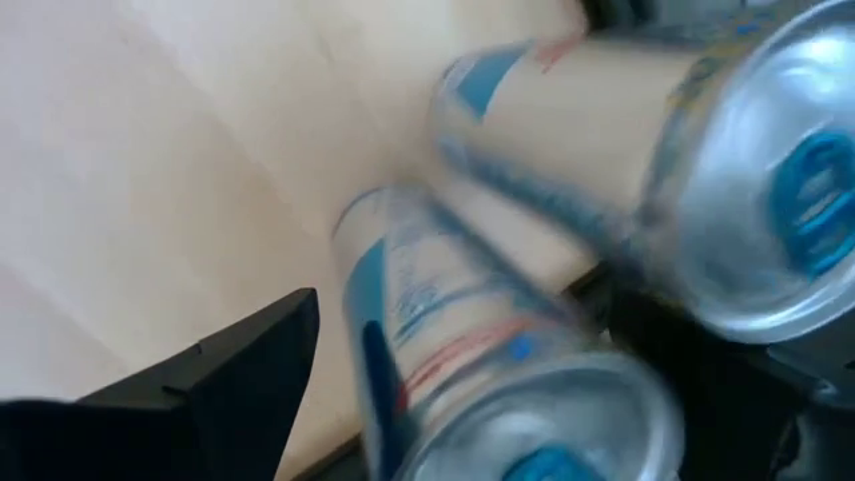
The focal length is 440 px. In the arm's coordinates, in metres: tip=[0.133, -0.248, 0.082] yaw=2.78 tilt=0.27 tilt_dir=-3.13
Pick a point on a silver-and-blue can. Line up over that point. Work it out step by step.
Silver-and-blue can: at (502, 398)
Spot straight below the gripper: (465, 317)
Offset right in the picture ≈ -0.010 m (measured in the arm's xy plane; from this camera angle, the point appears right of the landing spot)
Offset up in the picture ≈ 0.008 m (measured in the arm's xy plane; from this camera angle, the point appears below the landing spot)
Picture right, in the arm's axes = (cos(yaw), sin(yaw)) = (cos(2.78), sin(2.78)) = (-0.935, 0.354)
Picture up, in the arm's axes = (-sin(yaw), cos(yaw)) = (-0.354, -0.935)
Move = offset right * picture right + offset up * picture up = -0.010 * (-0.935, 0.354) + 0.008 * (-0.354, -0.935) = (0.007, -0.011) m
Target = tip + move = (0.133, -0.248) + (0.007, -0.011) = (0.140, -0.259) m
Distance to move = sqrt(0.007^2 + (-0.011)^2) = 0.013 m
Lined up before the move (within 0.02 m)? 0.013 < 0.02, so yes
